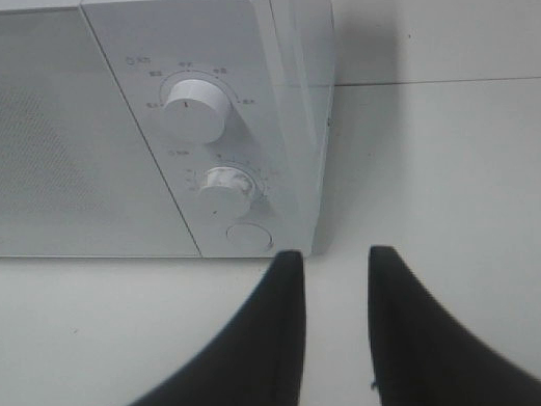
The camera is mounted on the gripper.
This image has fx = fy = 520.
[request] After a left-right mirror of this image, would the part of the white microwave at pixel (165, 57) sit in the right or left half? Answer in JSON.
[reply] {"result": "right"}
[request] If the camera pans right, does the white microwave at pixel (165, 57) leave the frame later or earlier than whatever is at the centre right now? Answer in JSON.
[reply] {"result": "earlier"}
